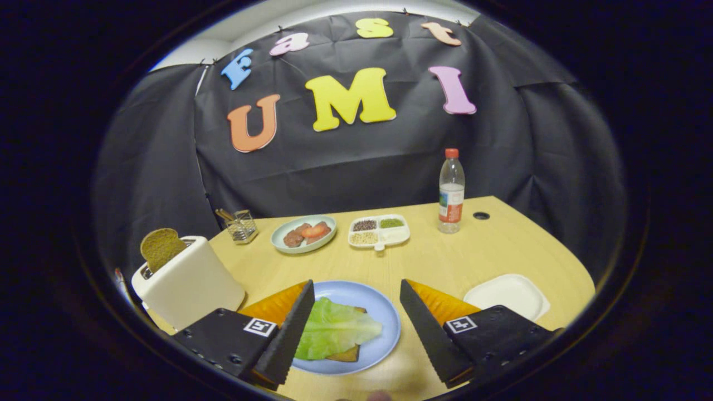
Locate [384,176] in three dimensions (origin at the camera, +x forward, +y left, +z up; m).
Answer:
(0.745, -0.096, 0.135)

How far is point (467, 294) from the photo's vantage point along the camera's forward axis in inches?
8.19

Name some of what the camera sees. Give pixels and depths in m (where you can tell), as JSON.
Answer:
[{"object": "leafy greens", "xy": [333, 328], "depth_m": 0.173}, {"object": "wooden table", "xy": [445, 256], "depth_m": 0.333}, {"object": "blue plate", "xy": [384, 320], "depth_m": 0.195}, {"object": "water bottle", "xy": [451, 192]}, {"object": "white toaster", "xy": [186, 282]}, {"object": "small wire holder", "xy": [240, 225]}]

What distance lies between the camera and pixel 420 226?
1.594ft

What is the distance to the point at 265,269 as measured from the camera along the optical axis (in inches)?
14.40

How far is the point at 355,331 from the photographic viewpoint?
0.171 metres

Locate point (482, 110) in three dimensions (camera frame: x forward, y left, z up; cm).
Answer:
(57.6, -56.2, 50.3)

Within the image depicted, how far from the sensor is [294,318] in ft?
0.270

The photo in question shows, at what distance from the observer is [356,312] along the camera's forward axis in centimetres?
20.4

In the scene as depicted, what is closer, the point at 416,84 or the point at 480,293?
the point at 480,293

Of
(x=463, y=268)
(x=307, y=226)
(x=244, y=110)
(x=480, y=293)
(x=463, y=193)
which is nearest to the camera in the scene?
(x=480, y=293)

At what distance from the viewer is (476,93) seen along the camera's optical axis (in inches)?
21.32

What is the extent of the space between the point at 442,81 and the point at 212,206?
1389 mm

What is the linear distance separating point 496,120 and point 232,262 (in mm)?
1240

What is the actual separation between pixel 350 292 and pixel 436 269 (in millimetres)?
168

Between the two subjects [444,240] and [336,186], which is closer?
[444,240]

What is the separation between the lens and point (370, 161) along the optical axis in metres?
0.726

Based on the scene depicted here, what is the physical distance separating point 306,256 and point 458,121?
2.709 feet
